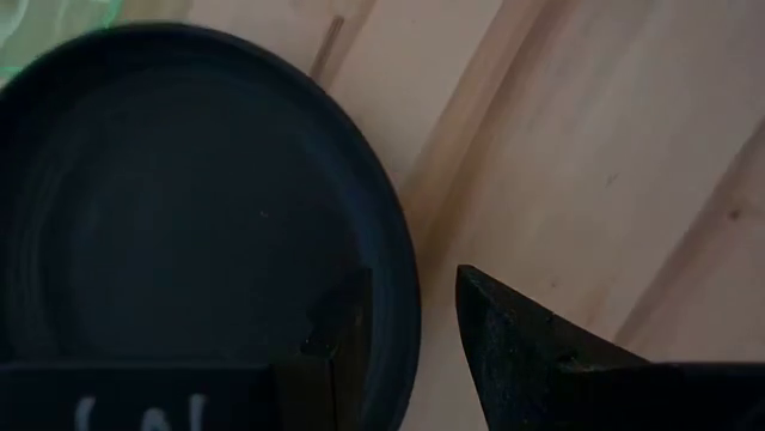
- the cyan translucent plate at (41,23) L-R distance from jaws: Left 0.158 metres.
- the cyan translucent plate at (41,23) vertical displacement from TCP boresight, wrist camera: Up 0.078 metres.
- end effector to the cyan translucent plate at (41,23) axial: 0.086 metres.
